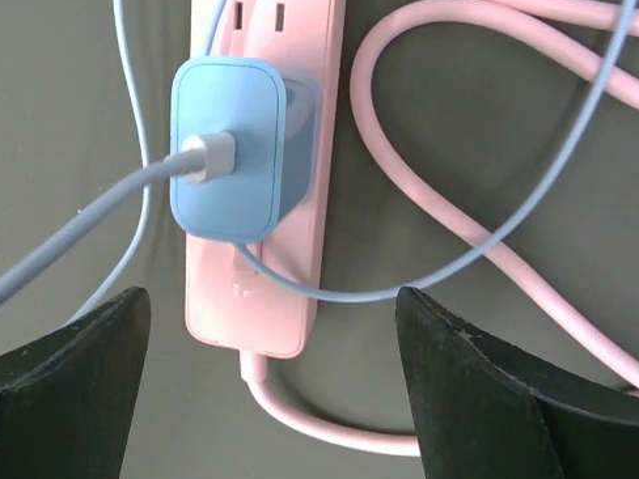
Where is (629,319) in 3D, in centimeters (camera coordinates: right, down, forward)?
(10.4, 2.7, 17.9)

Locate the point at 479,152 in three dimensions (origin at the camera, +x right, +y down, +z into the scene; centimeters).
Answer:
(5.3, -2.9, 17.3)

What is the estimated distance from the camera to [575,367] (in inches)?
7.34

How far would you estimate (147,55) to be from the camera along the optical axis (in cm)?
18.5

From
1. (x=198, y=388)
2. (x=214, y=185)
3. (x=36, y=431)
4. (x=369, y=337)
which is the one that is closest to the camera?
(x=36, y=431)

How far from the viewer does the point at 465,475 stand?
97 mm

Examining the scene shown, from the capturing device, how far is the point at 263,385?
0.199 meters

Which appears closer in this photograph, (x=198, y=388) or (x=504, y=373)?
(x=504, y=373)

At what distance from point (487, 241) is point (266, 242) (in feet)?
0.239

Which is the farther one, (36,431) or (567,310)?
(567,310)

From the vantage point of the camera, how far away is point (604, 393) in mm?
81

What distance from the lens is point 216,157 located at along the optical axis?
0.352ft

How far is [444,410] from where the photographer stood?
109 mm

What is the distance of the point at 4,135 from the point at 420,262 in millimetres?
177

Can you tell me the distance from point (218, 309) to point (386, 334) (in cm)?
6.5

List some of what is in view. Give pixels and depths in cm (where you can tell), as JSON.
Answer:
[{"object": "blue plug", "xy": [244, 202], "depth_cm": 11.9}, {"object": "pale cable", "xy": [54, 244]}]

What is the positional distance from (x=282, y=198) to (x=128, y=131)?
105 millimetres

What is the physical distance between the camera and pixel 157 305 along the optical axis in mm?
213
